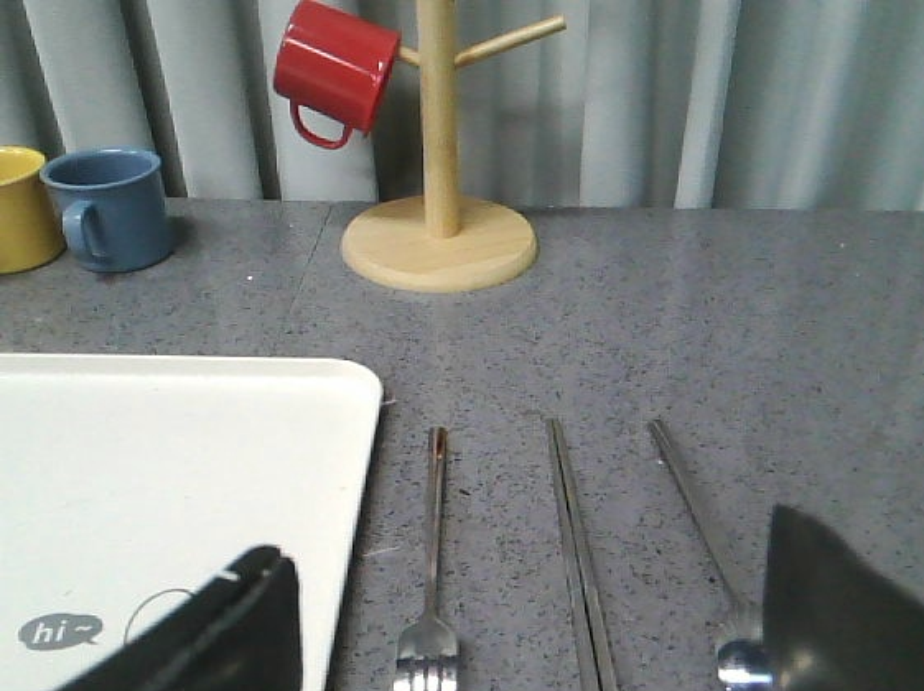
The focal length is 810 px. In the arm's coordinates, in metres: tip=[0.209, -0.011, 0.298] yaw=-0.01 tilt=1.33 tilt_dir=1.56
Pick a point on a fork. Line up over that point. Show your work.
Fork: pixel (432, 617)
Going straight down, the gripper lands: below the picture
Offset right in the picture ≈ -0.045 m
Offset up in the picture ≈ 0.148 m
Picture right, in the arm's axes = (cos(yaw), sin(yaw)) = (cos(-0.01), sin(-0.01)) = (1.000, -0.010)
Picture up, in the arm's axes = (-sin(yaw), cos(yaw)) = (0.010, 1.000)
Move = offset right × picture right + offset up × picture up = -0.045 × (1.000, -0.010) + 0.148 × (0.010, 1.000) = (-0.044, 0.148) m
New position = tip + move = (0.209, -0.011) + (-0.044, 0.148) = (0.165, 0.137) m
Distance to move = √((-0.044)² + 0.148²) = 0.154 m
Lined up already (within 0.02 m)? 0.154 ≥ 0.02, so no
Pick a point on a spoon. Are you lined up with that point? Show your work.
Spoon: pixel (748, 667)
Going straight down, the gripper lands: below the picture
Offset right in the picture ≈ 0.083 m
Offset up in the picture ≈ 0.127 m
Picture right, in the arm's axes = (cos(yaw), sin(yaw)) = (cos(-0.01), sin(-0.01)) = (1.000, -0.010)
Picture up, in the arm's axes = (-sin(yaw), cos(yaw)) = (0.010, 1.000)
Move = offset right × picture right + offset up × picture up = 0.083 × (1.000, -0.010) + 0.127 × (0.010, 1.000) = (0.084, 0.126) m
New position = tip + move = (0.209, -0.011) + (0.084, 0.126) = (0.293, 0.115) m
Distance to move = √(0.084² + 0.126²) = 0.151 m
Lined up (within 0.02 m)? 0.151 ≥ 0.02, so no
